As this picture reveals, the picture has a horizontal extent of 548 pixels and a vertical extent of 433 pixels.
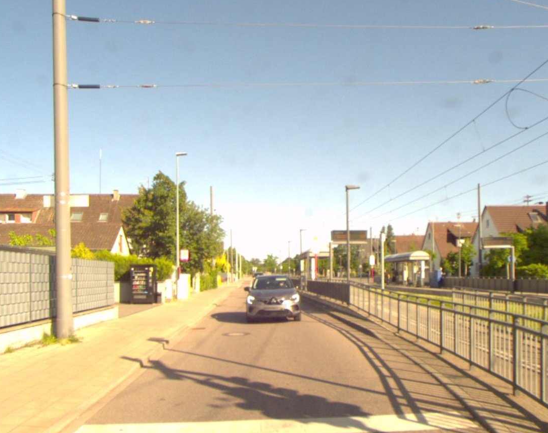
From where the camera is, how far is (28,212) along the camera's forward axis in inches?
1859

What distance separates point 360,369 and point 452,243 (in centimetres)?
7100

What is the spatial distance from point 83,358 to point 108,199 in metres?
45.1

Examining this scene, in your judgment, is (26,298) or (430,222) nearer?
(26,298)

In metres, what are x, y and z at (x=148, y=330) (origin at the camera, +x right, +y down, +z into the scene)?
(-3.67, 3.31, 12.95)

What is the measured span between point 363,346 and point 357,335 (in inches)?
68.5

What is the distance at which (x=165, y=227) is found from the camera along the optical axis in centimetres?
3699

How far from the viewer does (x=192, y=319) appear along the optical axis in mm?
17004

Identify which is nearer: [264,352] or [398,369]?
[398,369]

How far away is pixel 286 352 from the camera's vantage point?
31.7 feet

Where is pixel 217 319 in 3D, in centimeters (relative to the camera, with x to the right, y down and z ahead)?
(-223, 401, 1737)

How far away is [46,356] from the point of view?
8.60m

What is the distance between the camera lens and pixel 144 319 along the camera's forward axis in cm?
1605

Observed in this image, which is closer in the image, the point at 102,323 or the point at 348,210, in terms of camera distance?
the point at 102,323

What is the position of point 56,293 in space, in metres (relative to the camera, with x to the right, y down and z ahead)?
(-4.70, 1.67, 9.65)

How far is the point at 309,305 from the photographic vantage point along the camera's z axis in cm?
2287

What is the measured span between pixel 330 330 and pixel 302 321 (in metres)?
2.50

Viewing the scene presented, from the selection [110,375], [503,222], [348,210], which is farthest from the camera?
[503,222]

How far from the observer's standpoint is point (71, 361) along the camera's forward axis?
8204 mm

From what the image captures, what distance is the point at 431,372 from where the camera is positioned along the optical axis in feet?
23.4

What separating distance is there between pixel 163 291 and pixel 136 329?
10.2 meters

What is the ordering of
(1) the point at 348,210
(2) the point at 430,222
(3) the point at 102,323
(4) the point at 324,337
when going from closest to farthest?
(4) the point at 324,337 → (3) the point at 102,323 → (1) the point at 348,210 → (2) the point at 430,222

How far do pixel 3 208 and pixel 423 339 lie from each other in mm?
49982
